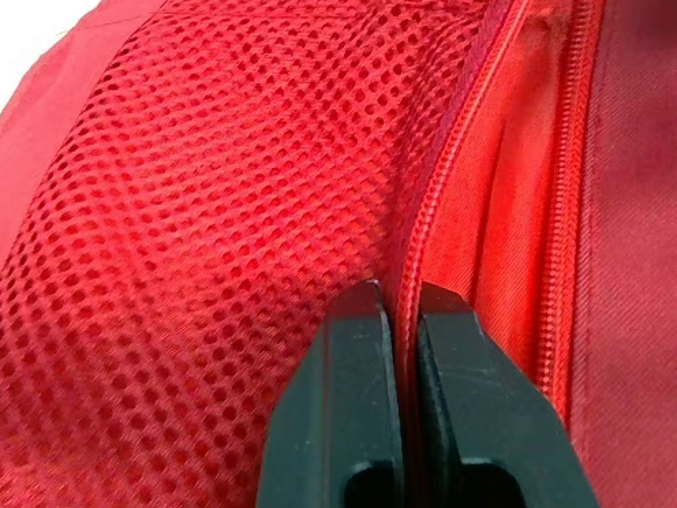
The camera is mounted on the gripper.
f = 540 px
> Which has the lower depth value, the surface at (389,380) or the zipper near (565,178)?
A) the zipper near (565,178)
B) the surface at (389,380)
B)
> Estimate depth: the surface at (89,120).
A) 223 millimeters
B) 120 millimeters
B)
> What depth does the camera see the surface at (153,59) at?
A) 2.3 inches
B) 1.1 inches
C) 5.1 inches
C)
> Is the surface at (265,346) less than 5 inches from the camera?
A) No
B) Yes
B)
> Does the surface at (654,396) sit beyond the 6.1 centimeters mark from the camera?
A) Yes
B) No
A)
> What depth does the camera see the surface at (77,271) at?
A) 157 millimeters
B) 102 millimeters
B)
